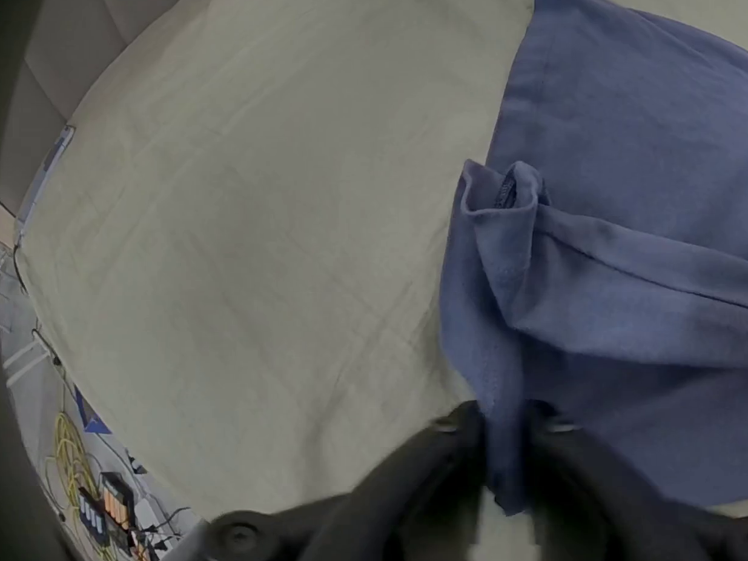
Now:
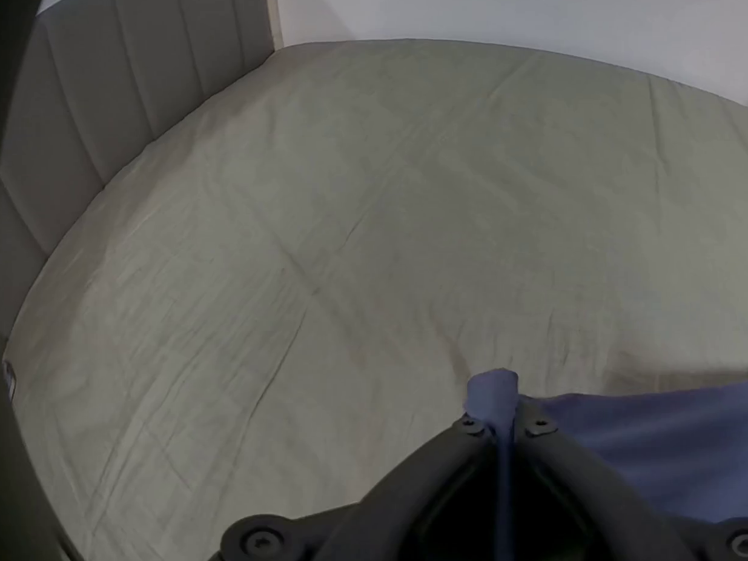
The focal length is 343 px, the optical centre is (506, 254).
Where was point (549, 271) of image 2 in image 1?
out of view
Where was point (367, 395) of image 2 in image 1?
[486, 5]
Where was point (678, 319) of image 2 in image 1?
[728, 37]
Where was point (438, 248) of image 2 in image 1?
out of view
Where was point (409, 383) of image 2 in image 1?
[521, 3]
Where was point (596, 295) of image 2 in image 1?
[662, 4]
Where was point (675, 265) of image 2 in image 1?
[724, 17]
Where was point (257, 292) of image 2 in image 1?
out of view
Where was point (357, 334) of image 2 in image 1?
out of view
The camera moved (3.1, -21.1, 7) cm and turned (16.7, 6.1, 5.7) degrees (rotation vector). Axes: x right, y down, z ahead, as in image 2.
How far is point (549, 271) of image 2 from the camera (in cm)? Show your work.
Same point in image 1: out of view, so can't triangulate
Depth by eye ≈ 28.2 cm
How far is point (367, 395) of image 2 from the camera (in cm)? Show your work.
Same point in image 1: (486, 5)
Lens distortion: too large to triangulate
Depth by eye ≈ 19.6 cm
